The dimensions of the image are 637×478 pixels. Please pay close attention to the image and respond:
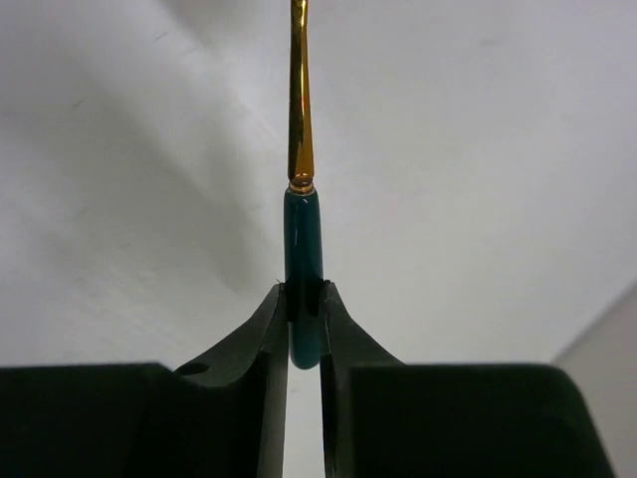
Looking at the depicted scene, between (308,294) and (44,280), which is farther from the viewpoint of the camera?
(44,280)

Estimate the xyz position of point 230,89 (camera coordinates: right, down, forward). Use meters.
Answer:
(-0.040, -0.067, 0.172)

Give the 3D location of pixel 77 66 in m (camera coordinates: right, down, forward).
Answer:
(-0.094, -0.068, 0.151)

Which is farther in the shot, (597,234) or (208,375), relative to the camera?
(597,234)

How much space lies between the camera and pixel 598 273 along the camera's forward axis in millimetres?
312

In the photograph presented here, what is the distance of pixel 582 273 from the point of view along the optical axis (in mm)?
305

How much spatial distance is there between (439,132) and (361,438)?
0.208 meters

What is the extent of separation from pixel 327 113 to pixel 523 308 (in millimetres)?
214

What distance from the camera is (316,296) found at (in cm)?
14.1

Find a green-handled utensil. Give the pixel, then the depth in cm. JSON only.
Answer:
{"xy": [304, 234], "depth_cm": 13.3}

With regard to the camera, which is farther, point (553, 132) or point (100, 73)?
point (553, 132)

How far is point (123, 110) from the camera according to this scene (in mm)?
161

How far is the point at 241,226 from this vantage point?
19.6cm

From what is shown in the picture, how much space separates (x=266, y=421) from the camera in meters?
0.077

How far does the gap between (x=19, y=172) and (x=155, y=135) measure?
2.16 inches

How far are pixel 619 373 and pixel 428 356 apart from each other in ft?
0.573

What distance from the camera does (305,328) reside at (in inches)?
5.55

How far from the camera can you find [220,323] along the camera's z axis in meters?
0.212
